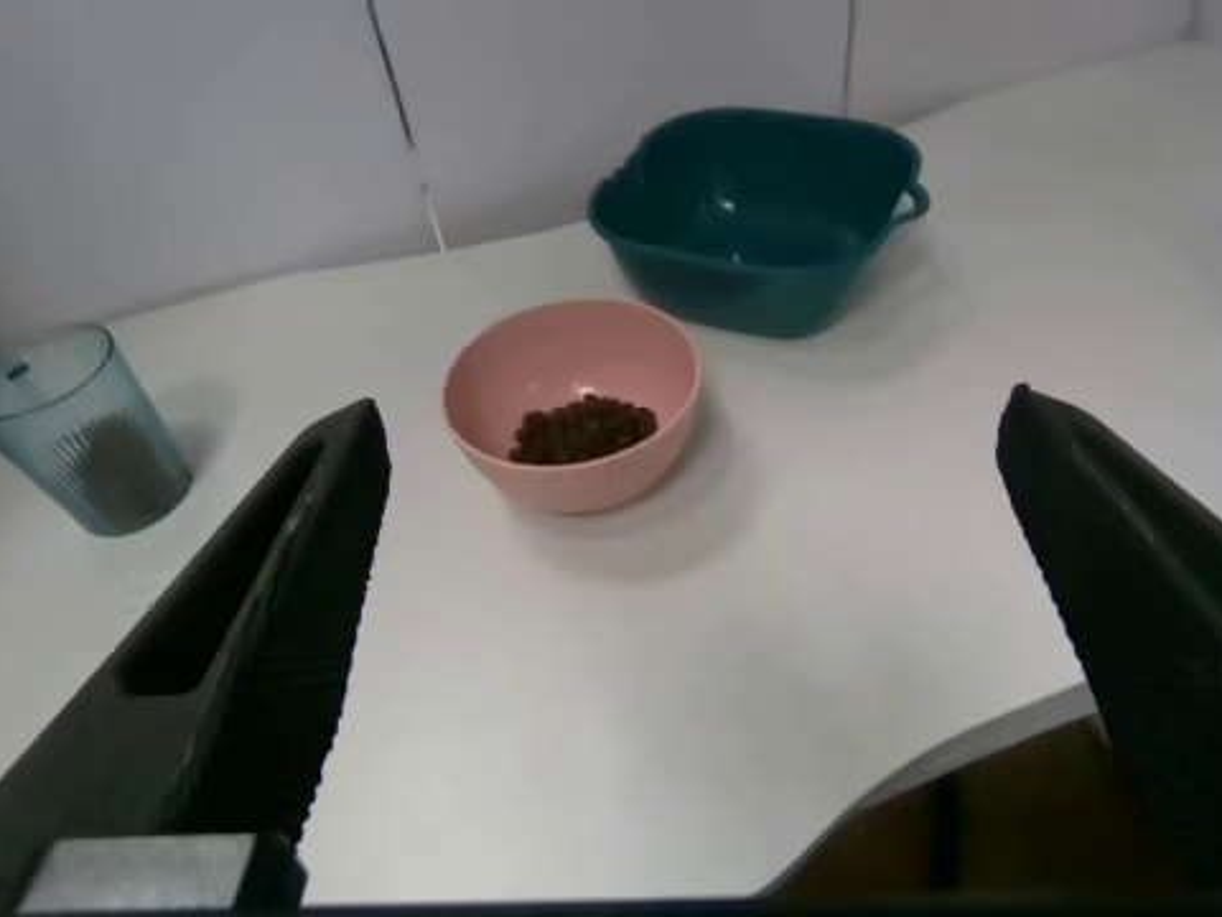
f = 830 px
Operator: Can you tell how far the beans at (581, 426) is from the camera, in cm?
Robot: Close to 48.9 centimetres.
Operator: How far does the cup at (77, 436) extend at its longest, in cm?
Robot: Looks like 13.0 centimetres.
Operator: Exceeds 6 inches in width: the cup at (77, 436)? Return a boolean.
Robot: False
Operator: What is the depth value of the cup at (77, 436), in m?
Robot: Depth: 0.448 metres.
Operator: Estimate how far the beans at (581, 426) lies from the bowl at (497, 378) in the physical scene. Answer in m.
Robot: That's roughly 0.061 metres.
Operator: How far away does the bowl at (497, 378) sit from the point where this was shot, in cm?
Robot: Depth: 50.1 centimetres.
